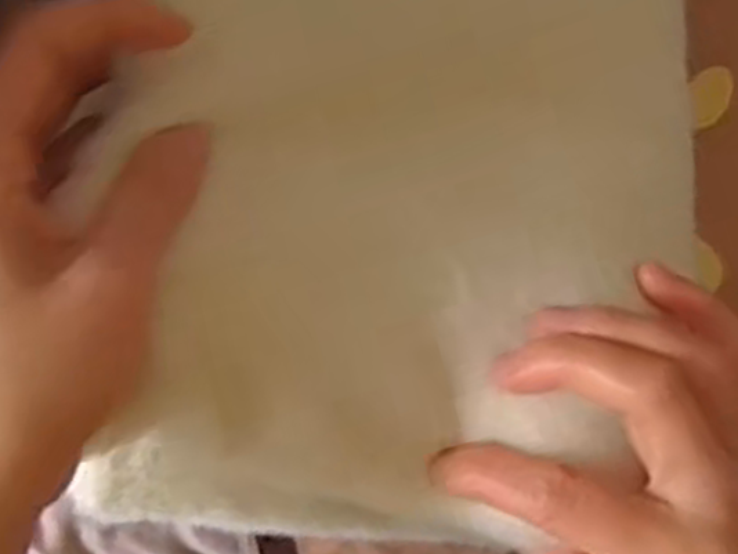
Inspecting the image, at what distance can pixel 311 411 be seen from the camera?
345 millimetres

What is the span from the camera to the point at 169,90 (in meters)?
0.333

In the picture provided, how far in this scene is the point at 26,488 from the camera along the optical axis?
28.7 cm

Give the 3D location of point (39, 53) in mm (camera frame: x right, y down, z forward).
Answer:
(-87, -59, 285)

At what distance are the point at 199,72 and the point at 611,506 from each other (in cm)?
17.6

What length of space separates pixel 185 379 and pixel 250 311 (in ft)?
0.090

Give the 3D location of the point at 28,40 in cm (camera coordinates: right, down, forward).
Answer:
(-9.0, -6.2, 28.2)

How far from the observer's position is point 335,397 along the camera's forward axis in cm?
34.6

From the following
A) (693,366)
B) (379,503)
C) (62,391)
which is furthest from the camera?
(379,503)

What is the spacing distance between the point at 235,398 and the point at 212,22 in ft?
0.386

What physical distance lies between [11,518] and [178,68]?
0.455 feet

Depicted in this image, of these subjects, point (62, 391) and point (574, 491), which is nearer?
point (62, 391)

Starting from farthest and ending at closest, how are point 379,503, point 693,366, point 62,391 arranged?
1. point 379,503
2. point 693,366
3. point 62,391

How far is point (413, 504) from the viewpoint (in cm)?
36.6

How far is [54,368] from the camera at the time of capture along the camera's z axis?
28.2 centimetres

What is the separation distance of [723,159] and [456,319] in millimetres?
188

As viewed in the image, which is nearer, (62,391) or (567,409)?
(62,391)

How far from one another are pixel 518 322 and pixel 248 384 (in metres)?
0.084

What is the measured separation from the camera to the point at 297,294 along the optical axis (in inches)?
13.33

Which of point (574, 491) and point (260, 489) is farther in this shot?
point (260, 489)

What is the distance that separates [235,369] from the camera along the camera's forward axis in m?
0.335

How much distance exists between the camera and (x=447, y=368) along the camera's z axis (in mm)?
347

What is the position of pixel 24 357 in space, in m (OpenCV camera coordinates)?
(-0.086, 0.020, 0.276)
